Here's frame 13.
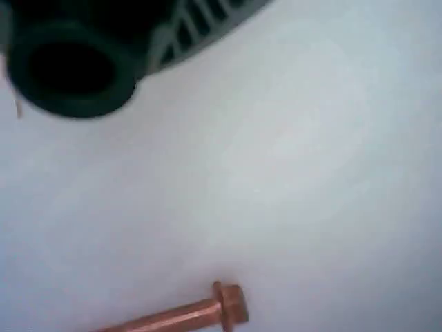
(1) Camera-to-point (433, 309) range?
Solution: about 0.195 m
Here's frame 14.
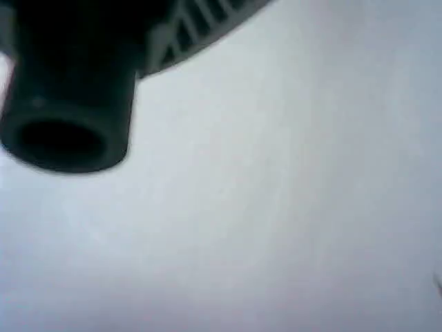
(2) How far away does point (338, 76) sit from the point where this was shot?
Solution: about 0.192 m
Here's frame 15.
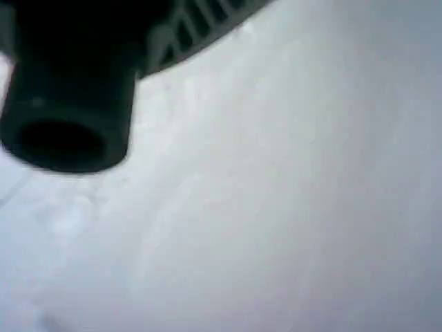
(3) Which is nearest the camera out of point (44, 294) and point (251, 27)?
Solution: point (251, 27)
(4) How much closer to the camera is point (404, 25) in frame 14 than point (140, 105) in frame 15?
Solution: 0.052 m
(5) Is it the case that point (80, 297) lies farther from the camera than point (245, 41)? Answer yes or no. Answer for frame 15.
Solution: yes
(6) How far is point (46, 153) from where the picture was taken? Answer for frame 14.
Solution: about 0.063 m
